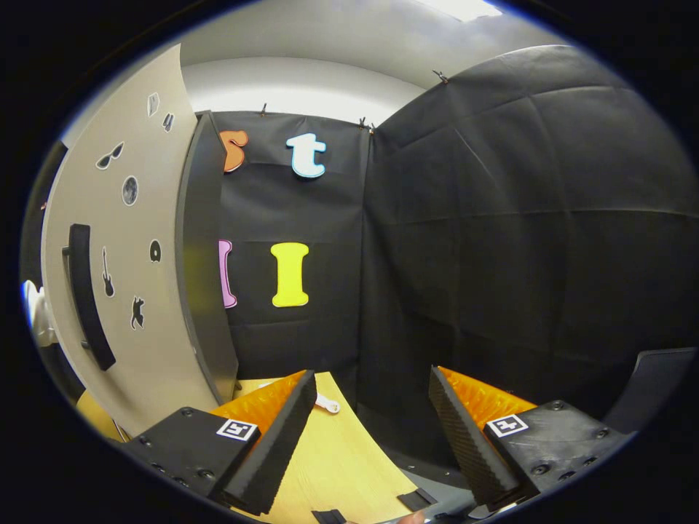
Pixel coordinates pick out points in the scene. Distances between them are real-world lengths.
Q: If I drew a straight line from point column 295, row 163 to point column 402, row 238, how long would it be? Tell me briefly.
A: Around 60.0 cm.
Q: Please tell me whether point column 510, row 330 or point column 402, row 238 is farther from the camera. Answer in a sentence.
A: Point column 402, row 238 sits farther back.
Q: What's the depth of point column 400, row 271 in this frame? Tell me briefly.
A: Somewhere near 88.2 cm.
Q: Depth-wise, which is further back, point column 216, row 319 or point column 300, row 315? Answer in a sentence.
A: Point column 300, row 315 is further.
